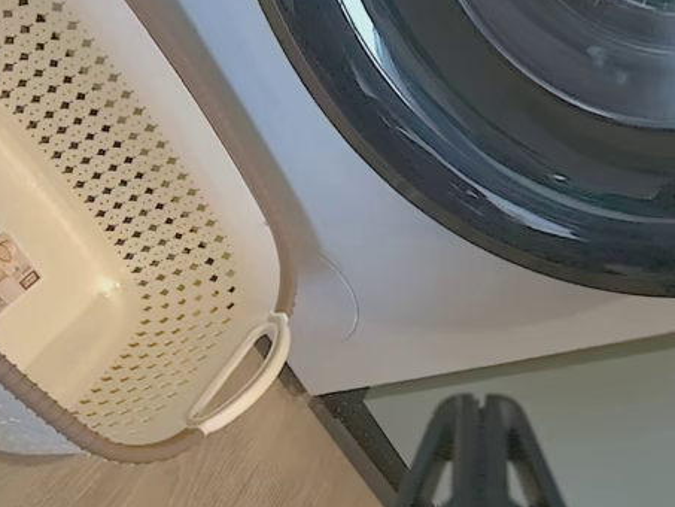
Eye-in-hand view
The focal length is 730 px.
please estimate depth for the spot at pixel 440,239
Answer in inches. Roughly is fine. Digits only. 21
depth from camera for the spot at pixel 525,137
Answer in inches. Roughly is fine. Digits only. 18
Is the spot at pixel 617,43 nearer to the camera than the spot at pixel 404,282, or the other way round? spot at pixel 617,43
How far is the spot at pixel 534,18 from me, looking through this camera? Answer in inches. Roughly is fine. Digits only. 18
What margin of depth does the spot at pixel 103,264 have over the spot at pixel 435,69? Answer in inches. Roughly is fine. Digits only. 6
